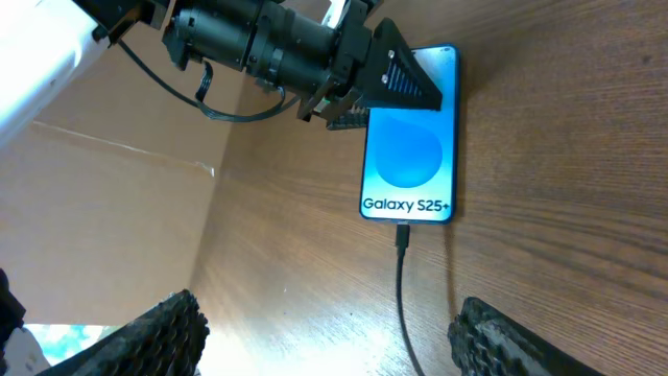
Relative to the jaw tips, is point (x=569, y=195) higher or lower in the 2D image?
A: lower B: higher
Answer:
B: higher
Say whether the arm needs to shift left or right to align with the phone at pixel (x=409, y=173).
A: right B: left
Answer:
A: right
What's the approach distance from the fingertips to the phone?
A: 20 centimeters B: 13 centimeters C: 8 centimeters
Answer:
A: 20 centimeters
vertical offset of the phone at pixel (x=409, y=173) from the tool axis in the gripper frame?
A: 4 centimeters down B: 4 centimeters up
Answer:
A: 4 centimeters down
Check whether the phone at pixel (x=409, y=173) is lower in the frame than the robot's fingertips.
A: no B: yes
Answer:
A: no
